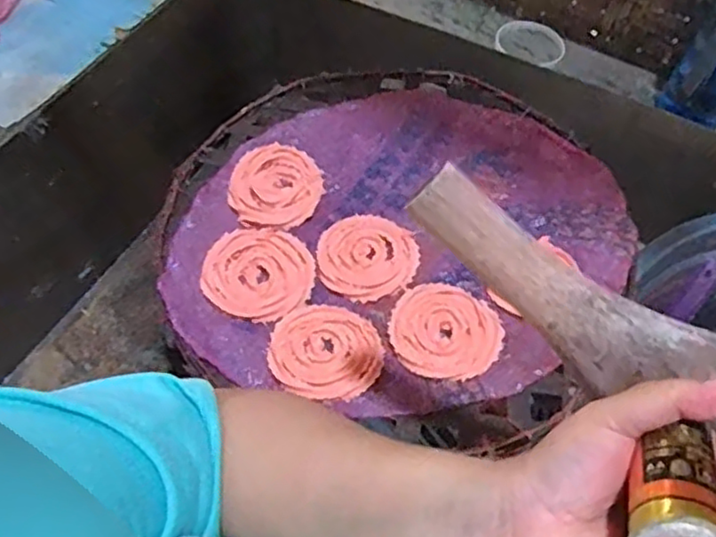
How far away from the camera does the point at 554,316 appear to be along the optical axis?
0.298m

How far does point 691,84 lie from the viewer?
0.741 meters

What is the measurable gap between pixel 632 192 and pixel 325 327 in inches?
17.50

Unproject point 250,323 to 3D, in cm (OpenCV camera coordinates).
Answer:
(-8.2, 4.1, 50.7)

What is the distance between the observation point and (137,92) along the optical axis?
681 millimetres

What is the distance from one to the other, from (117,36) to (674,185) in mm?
603

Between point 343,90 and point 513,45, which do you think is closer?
point 343,90

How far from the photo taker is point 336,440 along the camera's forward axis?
328mm

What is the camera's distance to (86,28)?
64.2 centimetres

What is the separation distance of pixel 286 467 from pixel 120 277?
51.4cm

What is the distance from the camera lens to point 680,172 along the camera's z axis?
0.737 meters

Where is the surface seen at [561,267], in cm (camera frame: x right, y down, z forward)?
(9.0, -0.1, 29.7)

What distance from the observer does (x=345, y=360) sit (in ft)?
1.605

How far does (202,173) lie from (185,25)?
0.633 ft

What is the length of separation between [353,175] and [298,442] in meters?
0.314

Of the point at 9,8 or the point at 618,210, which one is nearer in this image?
the point at 618,210

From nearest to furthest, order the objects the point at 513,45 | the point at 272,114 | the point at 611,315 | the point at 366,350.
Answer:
the point at 611,315 < the point at 366,350 < the point at 272,114 < the point at 513,45

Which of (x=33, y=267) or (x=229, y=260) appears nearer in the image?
(x=229, y=260)

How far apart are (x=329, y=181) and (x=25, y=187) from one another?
277 mm

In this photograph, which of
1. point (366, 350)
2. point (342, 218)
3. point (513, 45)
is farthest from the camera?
point (513, 45)

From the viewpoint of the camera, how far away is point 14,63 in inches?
24.49

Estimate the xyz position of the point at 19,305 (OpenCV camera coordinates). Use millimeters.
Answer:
(-338, 37, 670)

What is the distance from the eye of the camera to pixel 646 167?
75.3 centimetres
